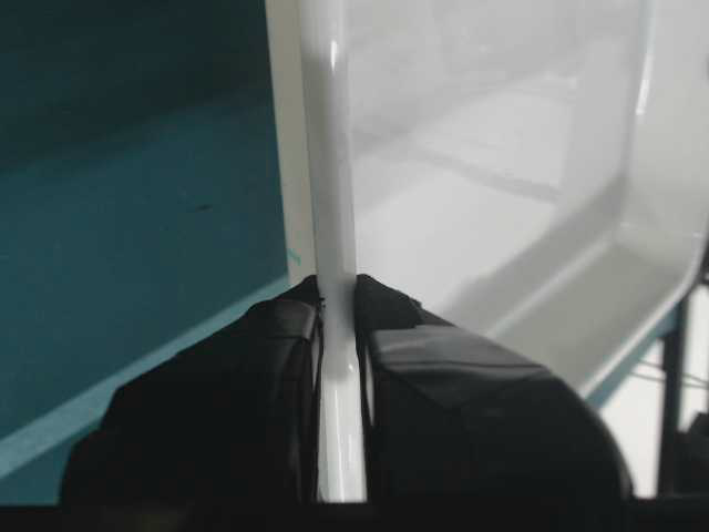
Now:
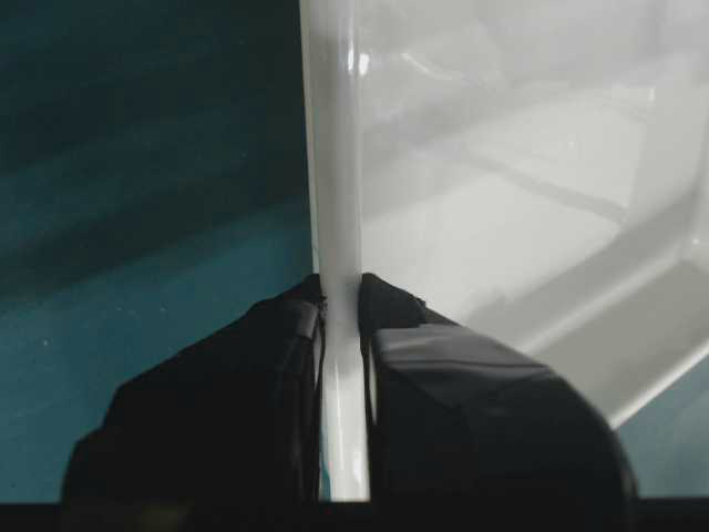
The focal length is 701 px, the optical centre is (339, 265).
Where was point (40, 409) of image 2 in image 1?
out of view
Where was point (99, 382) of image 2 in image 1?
out of view
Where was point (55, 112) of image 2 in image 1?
out of view
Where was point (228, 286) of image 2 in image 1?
[34, 235]
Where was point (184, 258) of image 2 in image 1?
out of view
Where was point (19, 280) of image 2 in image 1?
out of view
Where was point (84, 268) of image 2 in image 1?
out of view
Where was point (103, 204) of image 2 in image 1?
out of view
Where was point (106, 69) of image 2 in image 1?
out of view
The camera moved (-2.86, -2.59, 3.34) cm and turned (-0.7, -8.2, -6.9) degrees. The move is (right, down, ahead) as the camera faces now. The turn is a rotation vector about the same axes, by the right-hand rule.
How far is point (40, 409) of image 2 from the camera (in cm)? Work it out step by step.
In image 1: out of view, so can't triangulate
Depth ≈ 16.5 cm
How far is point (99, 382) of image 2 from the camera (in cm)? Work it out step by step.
In image 1: out of view, so can't triangulate
Depth ≈ 17.2 cm
